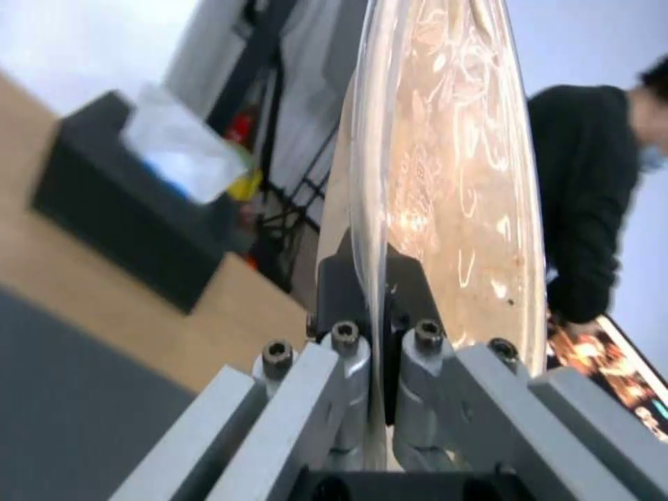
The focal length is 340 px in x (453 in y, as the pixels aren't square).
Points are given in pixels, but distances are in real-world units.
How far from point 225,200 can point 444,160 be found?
0.39 m

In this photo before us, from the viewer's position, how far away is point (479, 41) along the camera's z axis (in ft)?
0.61

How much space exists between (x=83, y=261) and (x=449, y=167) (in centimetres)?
40.6

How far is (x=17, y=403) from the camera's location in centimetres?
27.3

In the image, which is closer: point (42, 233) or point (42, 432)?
point (42, 432)

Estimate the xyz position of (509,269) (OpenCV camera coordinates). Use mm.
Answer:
(97, 7, 185)

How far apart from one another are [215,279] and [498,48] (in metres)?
0.46

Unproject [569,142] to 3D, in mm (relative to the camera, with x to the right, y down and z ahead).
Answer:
(580, -200, 820)

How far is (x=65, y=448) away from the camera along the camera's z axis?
278 mm

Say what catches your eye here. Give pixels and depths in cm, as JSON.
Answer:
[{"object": "bowl", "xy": [446, 175], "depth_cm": 18.5}]

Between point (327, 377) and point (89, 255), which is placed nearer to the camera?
point (327, 377)

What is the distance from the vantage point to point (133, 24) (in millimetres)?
448

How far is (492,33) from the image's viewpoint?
18.8 centimetres

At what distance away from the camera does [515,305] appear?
18.2cm

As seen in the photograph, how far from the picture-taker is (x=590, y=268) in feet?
2.73

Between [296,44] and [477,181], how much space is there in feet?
8.66

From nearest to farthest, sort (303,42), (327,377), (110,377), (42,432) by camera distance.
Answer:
(327,377) → (42,432) → (110,377) → (303,42)

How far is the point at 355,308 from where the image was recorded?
0.365ft
